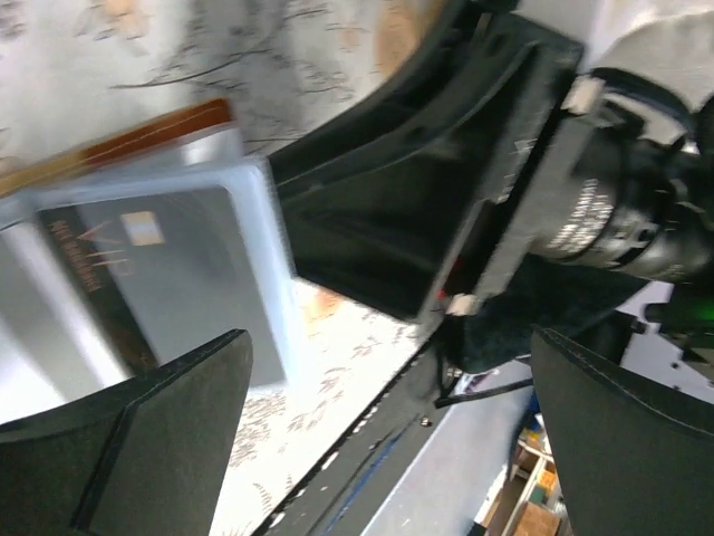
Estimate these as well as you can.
how far is the spot at pixel (230, 447) from the spot at pixel (617, 382) in real life
Roughly is fine.
Answer:
It comes to 0.10 m.
Could you estimate how far the credit cards seen at (181, 279) is from the camera? Roughly is fine.
Answer:
Roughly 0.16 m.
Tell me how far into the scene the spot at pixel (536, 134) sits, measured from the camera. Roughly is fine.
Answer:
Looks like 0.14 m.
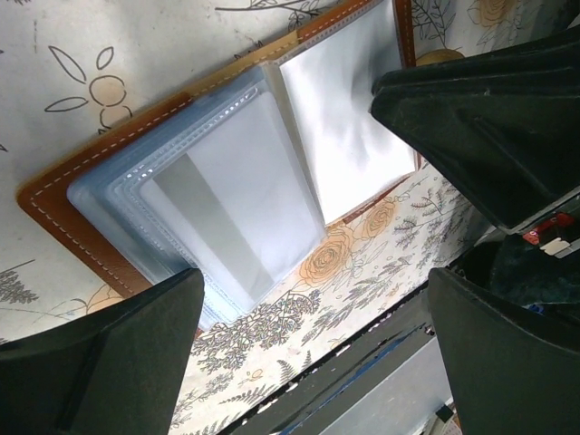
how far is the pale blue-grey credit card seen at (226, 213) from the spot at pixel (439, 253) in real life
Roughly is fine.
Answer:
It comes to 0.24 m.
Could you estimate how far the spot at pixel (249, 150) is from the camera? Roughly is fine.
Answer:
Roughly 0.14 m.
Tell me how far into the scene the pale blue-grey credit card seen at (226, 213) sits, measured from the camera. Roughly is fine.
Answer:
Looks like 0.15 m.
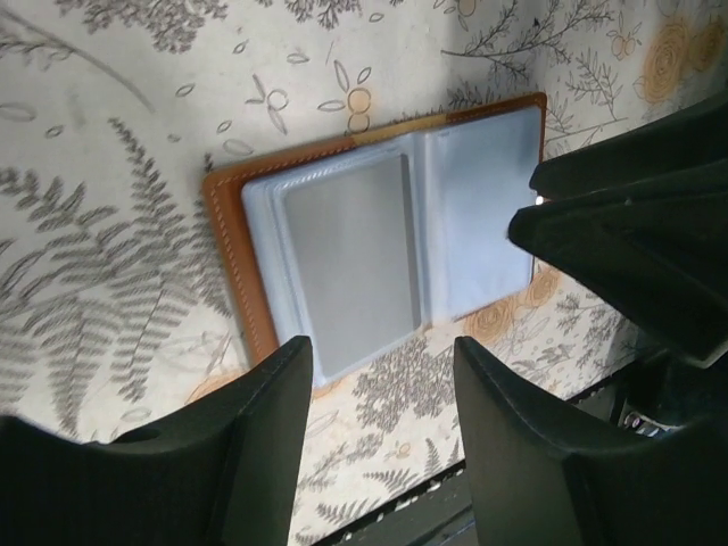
how far is the holder seen at (230, 243) from the spot at pixel (668, 292) in real life
Roughly is fine.
Answer:
It comes to 0.15 m.
Could you estimate how far the spot at pixel (157, 470) is from the camera? Roughly is fine.
Answer:
Roughly 0.05 m.
Tell me how far into the scene the holder seen at (230, 243) sits, measured from the camera. Roughly is fine.
Answer:
Looks like 0.17 m.
